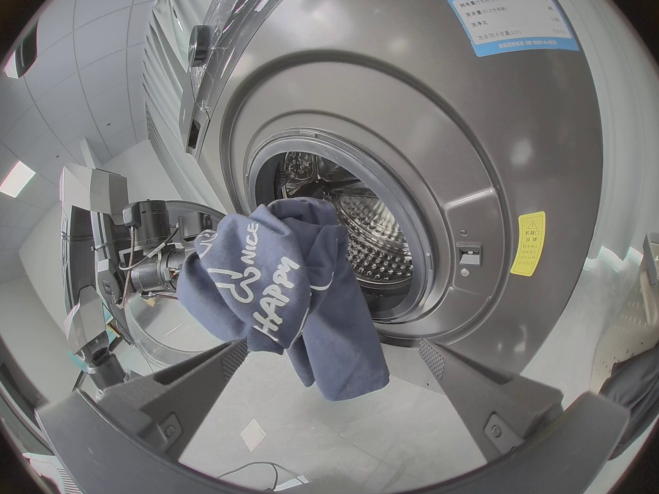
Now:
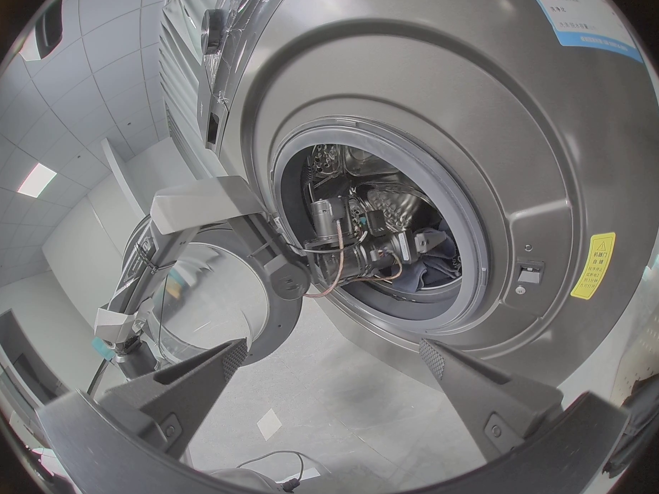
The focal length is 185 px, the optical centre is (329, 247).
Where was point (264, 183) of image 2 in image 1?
[240, 187]
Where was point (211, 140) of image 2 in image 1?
[192, 145]
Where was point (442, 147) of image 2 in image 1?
[383, 153]
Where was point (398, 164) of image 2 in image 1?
[350, 168]
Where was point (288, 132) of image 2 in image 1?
[261, 141]
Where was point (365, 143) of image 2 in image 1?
[323, 151]
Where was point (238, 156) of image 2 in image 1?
[216, 161]
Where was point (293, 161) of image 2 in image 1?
[266, 167]
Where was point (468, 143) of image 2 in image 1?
[403, 148]
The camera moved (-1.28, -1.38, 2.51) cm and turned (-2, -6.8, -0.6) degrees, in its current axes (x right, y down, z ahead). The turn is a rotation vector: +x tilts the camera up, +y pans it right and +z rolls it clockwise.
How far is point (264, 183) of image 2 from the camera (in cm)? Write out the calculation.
Match in image 1: (240, 187)
Lens distortion: too large to triangulate
Depth by eye ≈ 29.8 cm
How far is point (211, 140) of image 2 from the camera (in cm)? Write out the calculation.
Match in image 1: (192, 145)
Lens distortion: too large to triangulate
Depth by eye ≈ 30.8 cm
